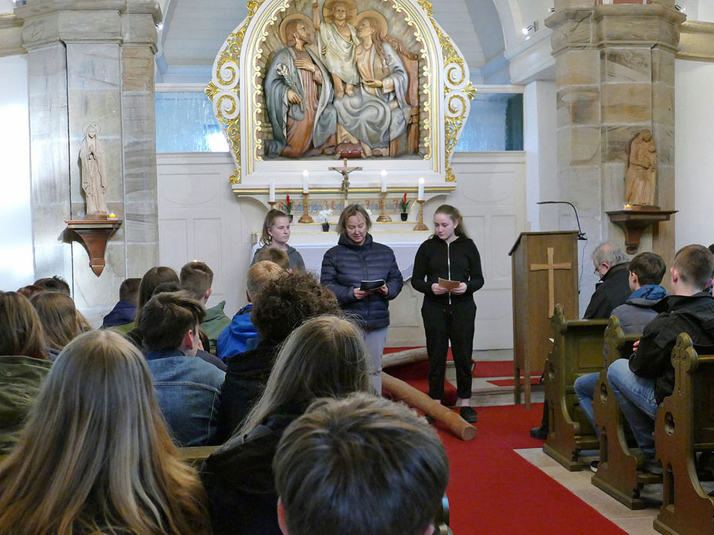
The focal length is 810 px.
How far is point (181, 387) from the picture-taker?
2.66 metres

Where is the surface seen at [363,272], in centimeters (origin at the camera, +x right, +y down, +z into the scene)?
(5, 3, 585)

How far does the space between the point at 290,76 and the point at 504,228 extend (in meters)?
3.01

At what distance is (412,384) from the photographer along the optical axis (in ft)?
23.9

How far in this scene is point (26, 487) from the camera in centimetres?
161

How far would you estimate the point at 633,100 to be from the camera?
838 cm

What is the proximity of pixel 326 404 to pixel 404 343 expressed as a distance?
26.1 ft

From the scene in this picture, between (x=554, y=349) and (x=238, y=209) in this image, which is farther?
(x=238, y=209)

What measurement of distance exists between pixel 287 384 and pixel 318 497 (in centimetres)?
97

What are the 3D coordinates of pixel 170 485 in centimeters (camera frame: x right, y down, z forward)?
(-39, 46, 171)

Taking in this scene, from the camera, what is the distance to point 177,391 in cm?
265

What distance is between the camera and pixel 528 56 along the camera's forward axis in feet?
30.7

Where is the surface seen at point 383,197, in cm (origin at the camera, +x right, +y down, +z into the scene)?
(30, -78, 901)

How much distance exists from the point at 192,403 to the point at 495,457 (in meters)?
2.98

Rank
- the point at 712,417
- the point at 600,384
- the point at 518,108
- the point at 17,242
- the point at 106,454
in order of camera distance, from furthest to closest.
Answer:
the point at 518,108 > the point at 17,242 > the point at 600,384 > the point at 712,417 > the point at 106,454

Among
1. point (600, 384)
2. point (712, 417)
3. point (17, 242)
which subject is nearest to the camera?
point (712, 417)

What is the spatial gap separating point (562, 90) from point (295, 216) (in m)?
3.16

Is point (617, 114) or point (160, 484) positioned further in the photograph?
point (617, 114)

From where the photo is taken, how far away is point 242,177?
877cm

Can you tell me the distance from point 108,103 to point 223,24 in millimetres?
3860

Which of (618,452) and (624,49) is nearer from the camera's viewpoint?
(618,452)

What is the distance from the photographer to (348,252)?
589 cm

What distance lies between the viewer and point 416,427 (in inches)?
43.6
